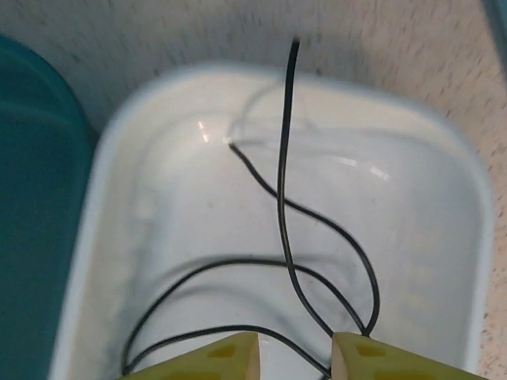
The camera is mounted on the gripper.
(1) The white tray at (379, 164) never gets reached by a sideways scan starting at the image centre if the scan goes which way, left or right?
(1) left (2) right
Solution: (1) left
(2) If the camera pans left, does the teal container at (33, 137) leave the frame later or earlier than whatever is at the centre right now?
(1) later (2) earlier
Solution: (1) later
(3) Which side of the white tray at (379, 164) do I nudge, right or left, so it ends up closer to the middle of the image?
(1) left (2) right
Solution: (2) right
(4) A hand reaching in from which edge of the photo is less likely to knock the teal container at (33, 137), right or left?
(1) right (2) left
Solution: (1) right
